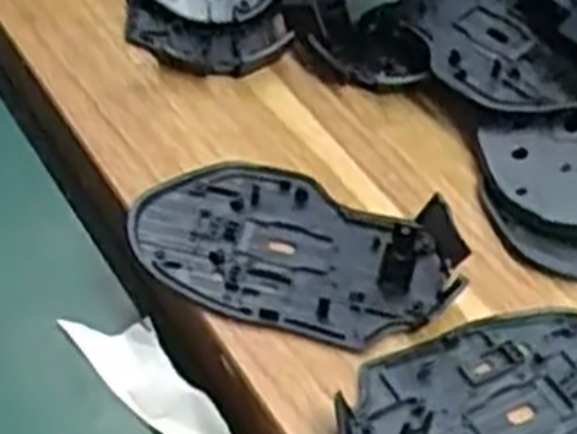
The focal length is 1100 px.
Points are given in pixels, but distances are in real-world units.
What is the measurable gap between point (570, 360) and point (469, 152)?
0.343 ft

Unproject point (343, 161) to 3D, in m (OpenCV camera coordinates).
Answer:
(0.022, -0.022, 0.432)

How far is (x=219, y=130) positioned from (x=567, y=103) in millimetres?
142

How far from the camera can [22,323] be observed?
1.286 ft

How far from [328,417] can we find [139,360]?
75 millimetres

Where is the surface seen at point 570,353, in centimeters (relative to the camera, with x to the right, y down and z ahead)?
(9.7, 4.7, 37.3)

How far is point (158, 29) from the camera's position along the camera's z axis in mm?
470

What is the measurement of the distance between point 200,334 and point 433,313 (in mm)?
80

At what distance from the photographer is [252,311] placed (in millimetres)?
372

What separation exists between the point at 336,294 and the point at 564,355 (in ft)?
0.266

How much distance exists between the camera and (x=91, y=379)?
380mm

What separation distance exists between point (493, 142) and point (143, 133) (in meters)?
0.140

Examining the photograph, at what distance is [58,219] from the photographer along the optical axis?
42.1 cm

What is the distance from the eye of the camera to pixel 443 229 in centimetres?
40.0

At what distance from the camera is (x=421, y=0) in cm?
47.0

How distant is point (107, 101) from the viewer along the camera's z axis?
0.441 meters

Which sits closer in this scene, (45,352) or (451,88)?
(45,352)

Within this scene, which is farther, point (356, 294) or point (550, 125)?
point (550, 125)

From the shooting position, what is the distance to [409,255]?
0.390 m

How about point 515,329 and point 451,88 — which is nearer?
point 515,329

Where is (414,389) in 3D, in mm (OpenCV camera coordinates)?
(41, 57, 357)
